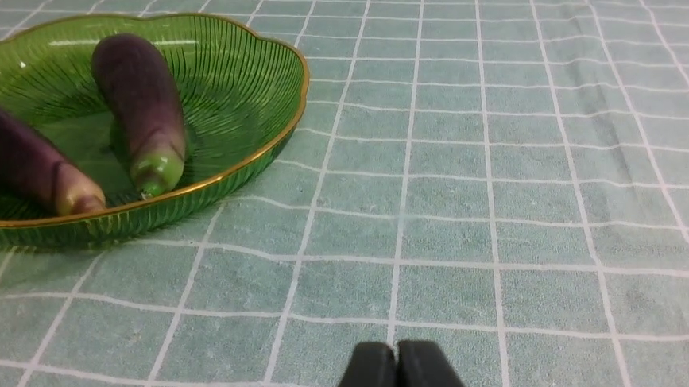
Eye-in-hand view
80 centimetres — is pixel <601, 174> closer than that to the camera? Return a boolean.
true
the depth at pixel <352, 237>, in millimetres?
376 millimetres
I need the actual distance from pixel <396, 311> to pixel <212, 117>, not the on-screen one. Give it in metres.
0.22 metres
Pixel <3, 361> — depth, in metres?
0.31 metres
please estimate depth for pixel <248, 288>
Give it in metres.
0.35 metres
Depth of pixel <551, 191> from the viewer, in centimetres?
41 centimetres
